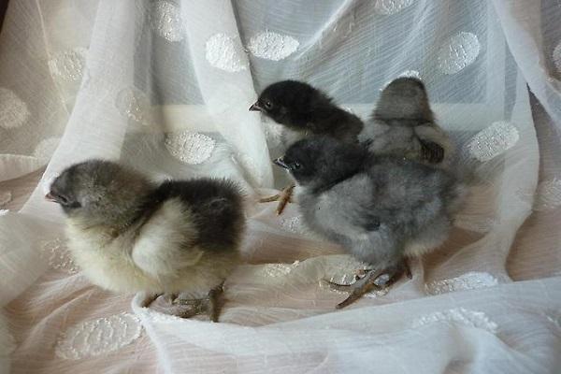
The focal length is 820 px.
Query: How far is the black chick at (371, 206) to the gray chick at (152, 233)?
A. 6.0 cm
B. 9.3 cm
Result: B. 9.3 cm
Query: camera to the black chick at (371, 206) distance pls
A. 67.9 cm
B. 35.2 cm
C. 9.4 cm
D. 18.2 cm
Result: B. 35.2 cm
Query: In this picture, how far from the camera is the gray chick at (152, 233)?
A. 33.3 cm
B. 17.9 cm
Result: A. 33.3 cm
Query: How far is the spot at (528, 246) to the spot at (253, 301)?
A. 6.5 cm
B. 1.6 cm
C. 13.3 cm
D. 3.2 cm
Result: C. 13.3 cm
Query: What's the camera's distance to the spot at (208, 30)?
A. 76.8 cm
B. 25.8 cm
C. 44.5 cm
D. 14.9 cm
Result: C. 44.5 cm
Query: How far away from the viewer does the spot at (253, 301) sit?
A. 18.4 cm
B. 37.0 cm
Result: B. 37.0 cm
